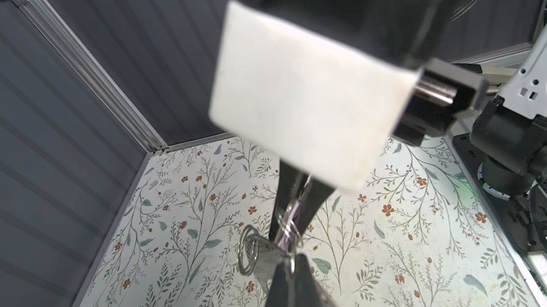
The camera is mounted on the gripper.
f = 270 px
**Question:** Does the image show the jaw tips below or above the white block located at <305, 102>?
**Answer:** below

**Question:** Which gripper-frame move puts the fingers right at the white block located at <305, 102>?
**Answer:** right: 0.3 centimeters, then up: 7.2 centimeters, then back: 2.6 centimeters

